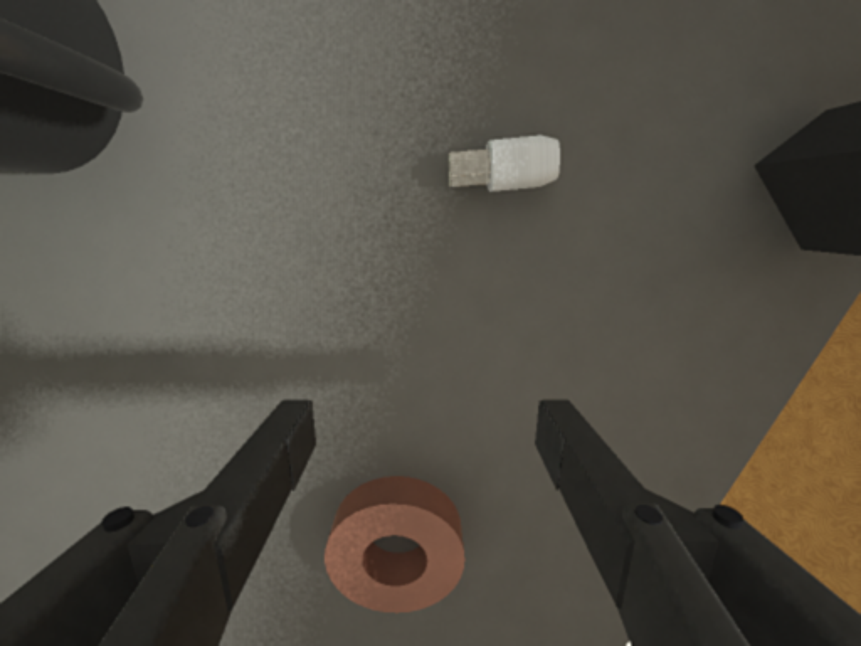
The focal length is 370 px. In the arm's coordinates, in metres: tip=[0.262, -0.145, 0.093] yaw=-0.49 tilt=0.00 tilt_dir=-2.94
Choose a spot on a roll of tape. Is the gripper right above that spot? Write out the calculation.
Roll of tape: pixel (390, 569)
Where the gripper would land: (426, 360)
Offset right in the picture ≈ -0.018 m
Offset up in the picture ≈ -0.114 m
Picture right, in the arm's axes = (cos(yaw), sin(yaw)) = (cos(-0.49), sin(-0.49)) = (0.882, -0.471)
Picture up, in the arm's axes = (-sin(yaw), cos(yaw)) = (0.471, 0.882)
Move = offset right × picture right + offset up × picture up = -0.018 × (0.882, -0.471) + (-0.114) × (0.471, 0.882) = (-0.070, -0.092) m
Goal = tip + move = (0.262, -0.145) + (-0.070, -0.092) = (0.192, -0.237) m
Distance to move = √((-0.070)² + (-0.092)²) = 0.116 m
Lined up (within 0.02 m)? 0.116 ≥ 0.02, so no
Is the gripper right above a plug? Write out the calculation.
Plug: pixel (507, 164)
Where the gripper would land: (426, 360)
Offset right in the picture ≈ 0.029 m
Offset up in the picture ≈ 0.082 m
Picture right, in the arm's axes = (cos(yaw), sin(yaw)) = (cos(-0.49), sin(-0.49)) = (0.882, -0.471)
Picture up, in the arm's axes = (-sin(yaw), cos(yaw)) = (0.471, 0.882)
Move = offset right × picture right + offset up × picture up = 0.029 × (0.882, -0.471) + 0.082 × (0.471, 0.882) = (0.064, 0.059) m
Goal = tip + move = (0.262, -0.145) + (0.064, 0.059) = (0.326, -0.086) m
Distance to move = √(0.064² + 0.059²) = 0.087 m
Lined up (within 0.02 m)? 0.087 ≥ 0.02, so no
